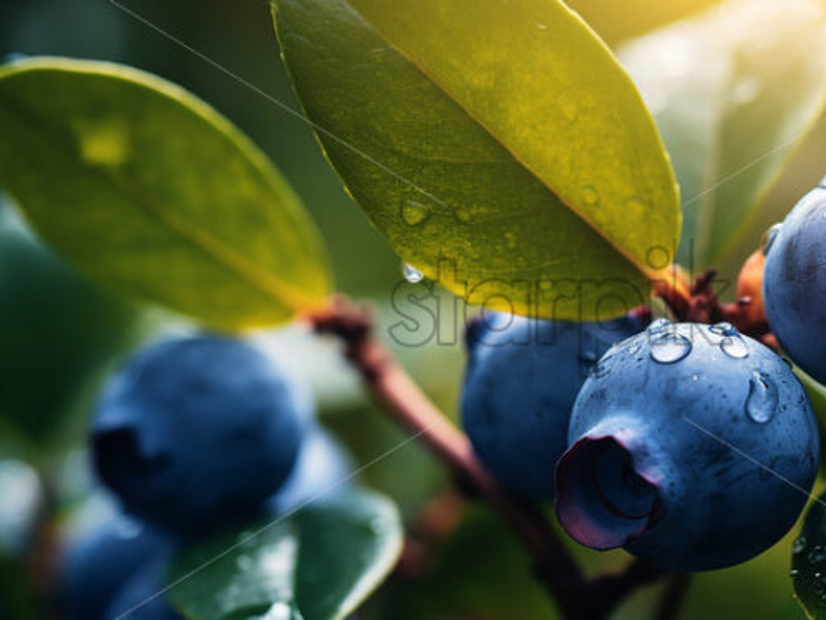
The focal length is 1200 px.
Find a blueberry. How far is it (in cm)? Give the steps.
Pixel: (689, 450)
Endpoints: (556, 509), (805, 397)
Size in pixels = √((805 - 556)² + (509 - 397)²) = 273 px
Real size ≈ 1.4 cm
Depth = focal length · real size / size in pixels = 1200 · 1.4 / 273 = 6.2 cm
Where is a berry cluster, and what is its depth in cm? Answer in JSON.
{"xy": [725, 392], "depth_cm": 6.3}
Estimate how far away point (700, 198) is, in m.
0.091
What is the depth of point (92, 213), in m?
0.093
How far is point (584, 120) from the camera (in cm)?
7.0
